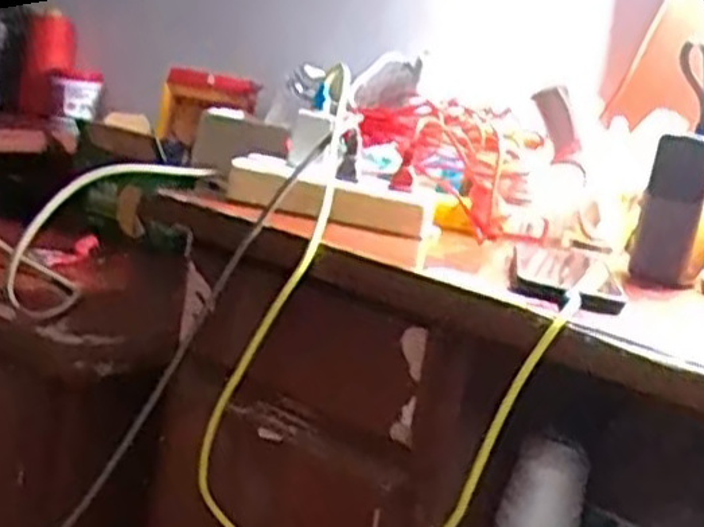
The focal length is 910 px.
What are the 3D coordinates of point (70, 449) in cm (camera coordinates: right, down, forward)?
(-32.0, 21.2, 103.0)

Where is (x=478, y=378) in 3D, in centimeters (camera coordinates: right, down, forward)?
(9.3, 8.4, 66.9)

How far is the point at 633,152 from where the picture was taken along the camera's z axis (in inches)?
35.71

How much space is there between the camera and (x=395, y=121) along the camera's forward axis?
97.8 centimetres

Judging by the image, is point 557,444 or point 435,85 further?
point 435,85

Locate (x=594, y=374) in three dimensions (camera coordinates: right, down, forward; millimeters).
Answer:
(200, 92, 756)

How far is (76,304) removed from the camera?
35.33 inches

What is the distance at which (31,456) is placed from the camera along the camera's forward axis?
108.5cm

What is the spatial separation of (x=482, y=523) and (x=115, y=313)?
42.2 cm

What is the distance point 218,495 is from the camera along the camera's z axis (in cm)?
74.9

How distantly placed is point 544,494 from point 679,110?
0.407m

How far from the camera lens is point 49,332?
2.635 ft

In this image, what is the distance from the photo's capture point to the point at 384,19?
4.263ft

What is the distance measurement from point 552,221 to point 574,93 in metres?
0.138

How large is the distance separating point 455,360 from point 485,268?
19.0 cm

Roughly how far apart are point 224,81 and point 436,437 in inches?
26.58

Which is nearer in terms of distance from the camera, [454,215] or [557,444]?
[557,444]

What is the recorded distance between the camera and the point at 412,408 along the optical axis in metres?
0.674

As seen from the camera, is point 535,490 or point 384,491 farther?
point 535,490

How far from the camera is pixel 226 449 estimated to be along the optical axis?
73.2cm

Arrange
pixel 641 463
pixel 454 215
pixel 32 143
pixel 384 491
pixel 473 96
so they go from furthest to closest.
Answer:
pixel 32 143 → pixel 473 96 → pixel 454 215 → pixel 641 463 → pixel 384 491

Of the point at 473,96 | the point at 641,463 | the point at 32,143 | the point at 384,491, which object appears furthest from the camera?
the point at 32,143

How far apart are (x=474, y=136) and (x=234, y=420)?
400 millimetres
